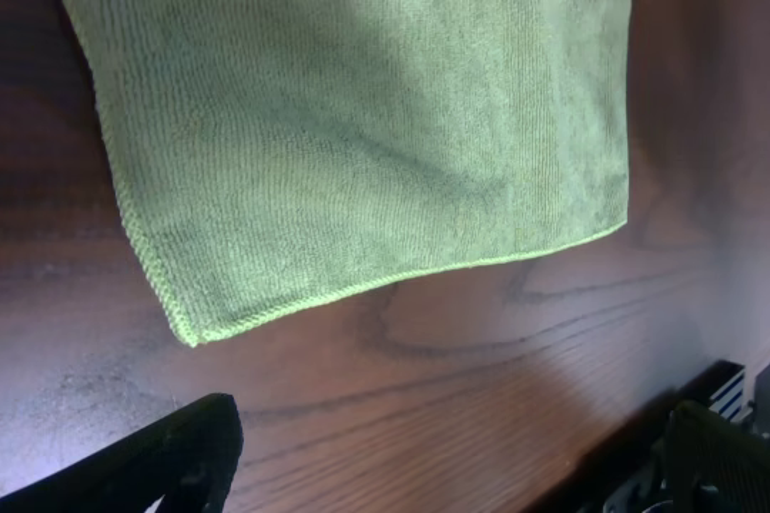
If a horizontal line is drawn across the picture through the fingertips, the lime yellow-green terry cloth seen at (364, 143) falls above it.
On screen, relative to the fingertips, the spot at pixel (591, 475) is lower.
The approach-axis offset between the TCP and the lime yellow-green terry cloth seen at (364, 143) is 12.2 centimeters.
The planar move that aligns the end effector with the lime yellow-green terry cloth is 3.4 centimeters left and 3.0 centimeters up.
